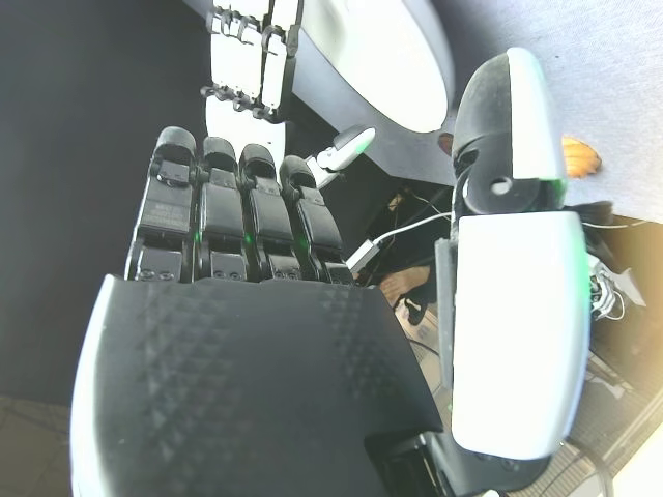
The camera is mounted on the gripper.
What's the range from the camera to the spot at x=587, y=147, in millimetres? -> Close to 246 mm.
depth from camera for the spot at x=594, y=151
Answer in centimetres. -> It's 25 cm away.
